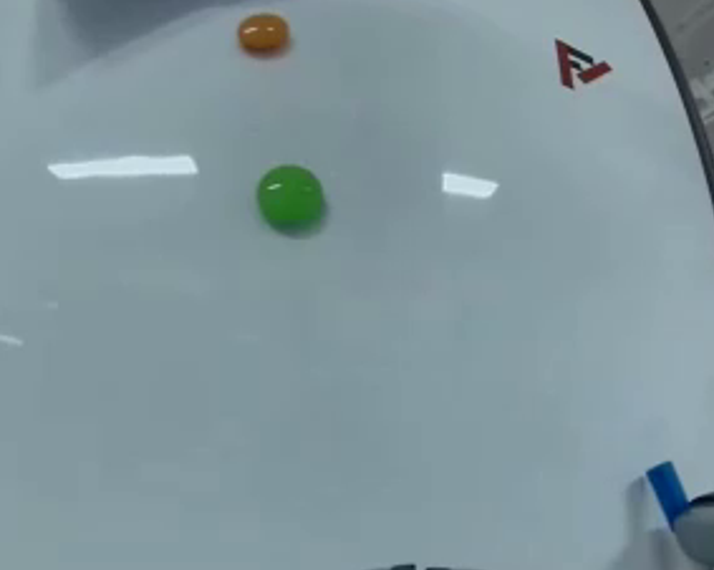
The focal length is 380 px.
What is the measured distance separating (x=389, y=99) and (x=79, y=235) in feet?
0.59

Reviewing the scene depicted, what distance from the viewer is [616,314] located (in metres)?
0.20

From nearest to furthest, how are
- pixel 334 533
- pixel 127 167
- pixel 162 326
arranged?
pixel 334 533
pixel 162 326
pixel 127 167

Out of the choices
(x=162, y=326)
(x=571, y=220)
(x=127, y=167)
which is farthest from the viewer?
(x=571, y=220)

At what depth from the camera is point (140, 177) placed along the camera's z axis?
19.1cm

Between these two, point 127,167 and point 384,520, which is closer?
point 384,520

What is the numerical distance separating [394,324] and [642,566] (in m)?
0.22

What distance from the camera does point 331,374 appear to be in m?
0.17

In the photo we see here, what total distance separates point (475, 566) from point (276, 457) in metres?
0.11

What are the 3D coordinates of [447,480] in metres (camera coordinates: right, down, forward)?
(0.041, 0.091, 0.159)

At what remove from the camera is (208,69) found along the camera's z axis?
21.8cm

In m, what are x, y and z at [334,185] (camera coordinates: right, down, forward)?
(-0.012, -0.051, 0.202)

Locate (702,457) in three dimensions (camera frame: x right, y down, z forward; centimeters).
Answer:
(23.9, 10.8, 17.9)

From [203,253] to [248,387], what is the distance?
0.07m

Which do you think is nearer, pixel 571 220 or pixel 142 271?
pixel 142 271

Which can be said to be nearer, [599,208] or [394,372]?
[394,372]

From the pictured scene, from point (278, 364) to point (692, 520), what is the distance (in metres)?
0.22

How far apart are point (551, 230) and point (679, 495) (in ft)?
0.57

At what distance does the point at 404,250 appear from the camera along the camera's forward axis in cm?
19.5

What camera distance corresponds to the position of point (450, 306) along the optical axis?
0.19m

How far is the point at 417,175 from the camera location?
0.21 meters

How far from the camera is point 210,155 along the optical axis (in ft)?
0.65

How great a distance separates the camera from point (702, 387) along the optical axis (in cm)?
19.7
